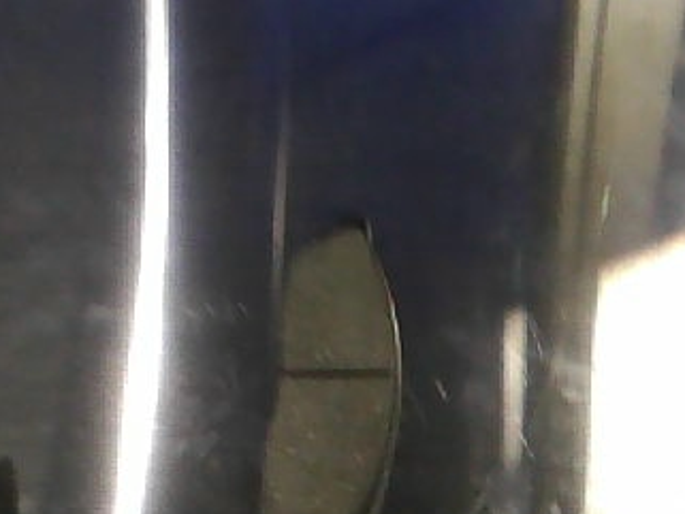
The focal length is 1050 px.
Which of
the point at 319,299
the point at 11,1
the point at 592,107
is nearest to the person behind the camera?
the point at 319,299

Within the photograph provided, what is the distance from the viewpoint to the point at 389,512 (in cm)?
30.0

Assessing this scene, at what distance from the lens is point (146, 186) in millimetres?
360

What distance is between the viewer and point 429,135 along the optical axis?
1.184 feet

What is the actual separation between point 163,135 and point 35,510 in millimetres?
132

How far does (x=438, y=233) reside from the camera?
0.34m

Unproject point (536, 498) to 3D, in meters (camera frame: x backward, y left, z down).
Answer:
(-0.299, -0.055, 0.069)

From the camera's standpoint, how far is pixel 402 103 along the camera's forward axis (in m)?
0.37

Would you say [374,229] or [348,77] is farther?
[348,77]

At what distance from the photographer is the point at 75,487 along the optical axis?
12.30 inches

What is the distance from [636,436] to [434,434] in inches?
2.32

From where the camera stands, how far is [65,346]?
0.33 meters

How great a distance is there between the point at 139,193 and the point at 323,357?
92 millimetres

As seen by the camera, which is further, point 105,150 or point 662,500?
point 105,150

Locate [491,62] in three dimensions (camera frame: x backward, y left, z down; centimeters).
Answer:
(-37.3, -5.3, -6.9)

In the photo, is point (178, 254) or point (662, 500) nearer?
point (662, 500)

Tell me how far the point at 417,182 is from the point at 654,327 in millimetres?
91

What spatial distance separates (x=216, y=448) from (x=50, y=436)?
50 millimetres

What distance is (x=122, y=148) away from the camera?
36.8 centimetres

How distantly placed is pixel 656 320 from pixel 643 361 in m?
0.01

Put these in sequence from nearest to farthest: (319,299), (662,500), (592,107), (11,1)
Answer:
(662,500), (319,299), (592,107), (11,1)

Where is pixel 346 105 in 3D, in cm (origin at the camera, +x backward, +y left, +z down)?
(-37.0, -0.2, -5.3)

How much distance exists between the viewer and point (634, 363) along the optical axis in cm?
31.5
